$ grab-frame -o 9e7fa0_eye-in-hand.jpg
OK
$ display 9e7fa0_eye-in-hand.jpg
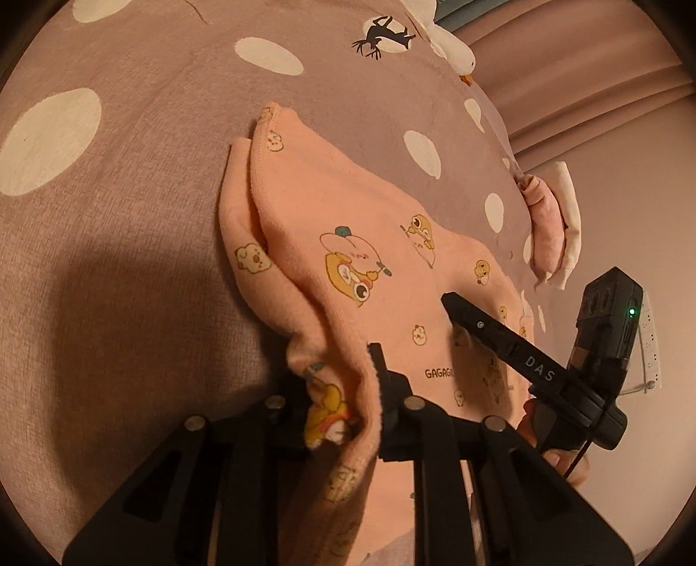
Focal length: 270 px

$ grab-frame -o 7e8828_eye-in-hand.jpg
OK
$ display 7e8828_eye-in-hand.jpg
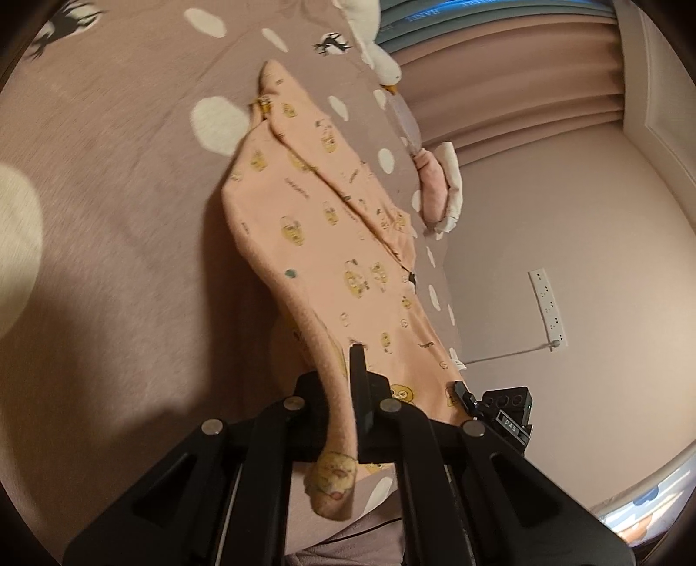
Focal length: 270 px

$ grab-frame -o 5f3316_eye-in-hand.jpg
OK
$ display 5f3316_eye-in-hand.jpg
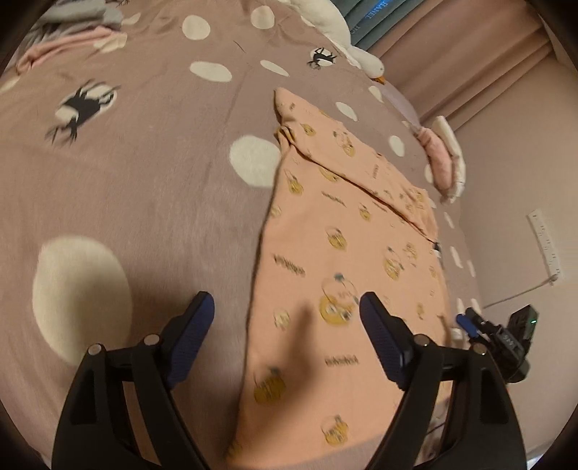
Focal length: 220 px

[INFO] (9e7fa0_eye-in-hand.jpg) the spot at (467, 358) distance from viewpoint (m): 0.178
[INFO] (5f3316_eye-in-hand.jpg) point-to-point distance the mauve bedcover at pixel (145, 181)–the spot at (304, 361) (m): 0.164
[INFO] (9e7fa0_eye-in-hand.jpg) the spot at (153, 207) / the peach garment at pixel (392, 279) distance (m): 0.122
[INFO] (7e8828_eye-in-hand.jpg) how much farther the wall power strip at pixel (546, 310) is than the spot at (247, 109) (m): 0.814
